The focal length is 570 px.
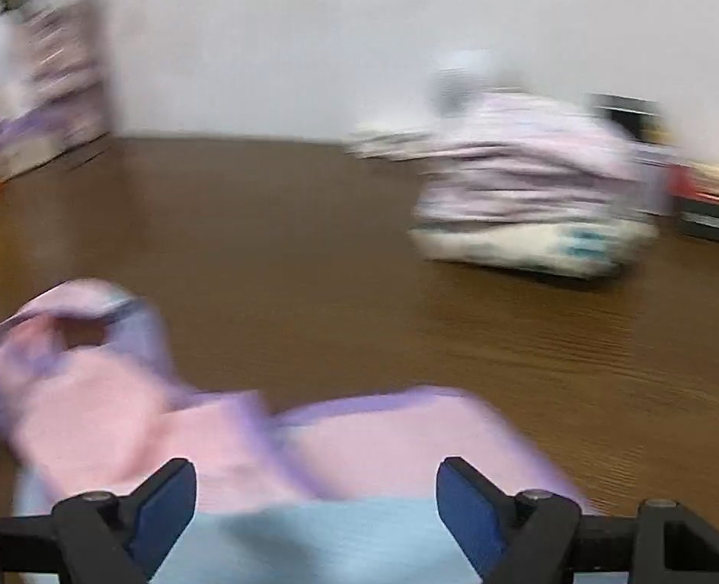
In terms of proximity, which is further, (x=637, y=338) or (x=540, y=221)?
(x=540, y=221)

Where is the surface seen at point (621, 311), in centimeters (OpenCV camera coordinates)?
(18.0, 1.1, 36.1)

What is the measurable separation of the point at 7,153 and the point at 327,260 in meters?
0.63

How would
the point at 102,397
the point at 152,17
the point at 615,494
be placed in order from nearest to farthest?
1. the point at 615,494
2. the point at 102,397
3. the point at 152,17

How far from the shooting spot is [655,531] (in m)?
0.07

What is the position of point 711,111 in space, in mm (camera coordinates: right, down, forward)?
(359, -187, 476)

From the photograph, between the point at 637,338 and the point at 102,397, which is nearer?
the point at 102,397

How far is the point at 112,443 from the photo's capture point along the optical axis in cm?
26.2

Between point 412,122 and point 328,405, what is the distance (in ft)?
1.48

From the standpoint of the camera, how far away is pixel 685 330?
338 millimetres

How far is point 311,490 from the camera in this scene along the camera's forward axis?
23.4 cm

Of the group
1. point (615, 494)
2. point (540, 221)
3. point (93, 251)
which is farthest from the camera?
point (93, 251)

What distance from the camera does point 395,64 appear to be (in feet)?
2.06

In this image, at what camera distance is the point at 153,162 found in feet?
2.31

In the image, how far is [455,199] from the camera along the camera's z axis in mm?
386

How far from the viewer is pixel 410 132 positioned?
2.053 ft

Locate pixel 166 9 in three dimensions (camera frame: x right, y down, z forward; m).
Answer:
(-0.277, -0.425, 0.736)

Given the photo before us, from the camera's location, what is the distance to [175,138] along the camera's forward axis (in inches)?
31.45

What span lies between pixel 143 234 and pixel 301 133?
1.004 ft

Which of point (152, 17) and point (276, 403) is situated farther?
point (152, 17)

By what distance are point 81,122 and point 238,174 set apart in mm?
425

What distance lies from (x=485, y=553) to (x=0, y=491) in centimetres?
26.9

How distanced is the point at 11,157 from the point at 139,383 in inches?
26.23
